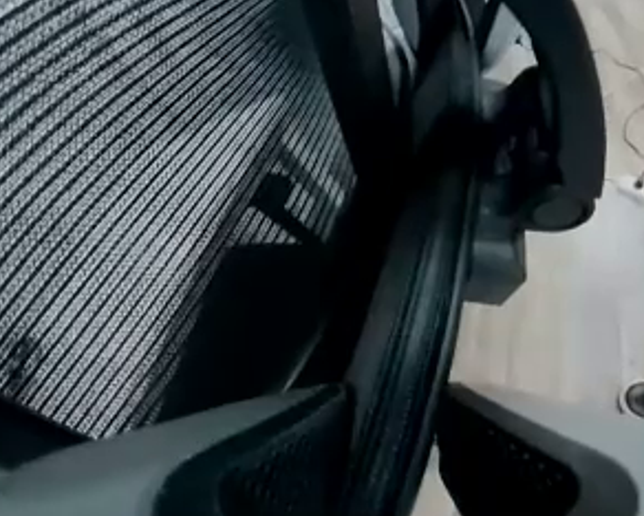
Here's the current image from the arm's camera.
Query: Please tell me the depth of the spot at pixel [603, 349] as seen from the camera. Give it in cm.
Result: 66 centimeters from the camera.
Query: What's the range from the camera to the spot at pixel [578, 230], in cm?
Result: Looks like 81 centimeters.
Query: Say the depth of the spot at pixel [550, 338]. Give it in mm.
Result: Approximately 756 millimeters.
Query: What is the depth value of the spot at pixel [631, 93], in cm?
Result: Close to 84 centimeters.
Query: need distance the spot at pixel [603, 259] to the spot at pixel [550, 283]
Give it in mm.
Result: My estimate is 175 millimeters.
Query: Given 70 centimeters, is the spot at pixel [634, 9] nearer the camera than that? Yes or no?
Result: no
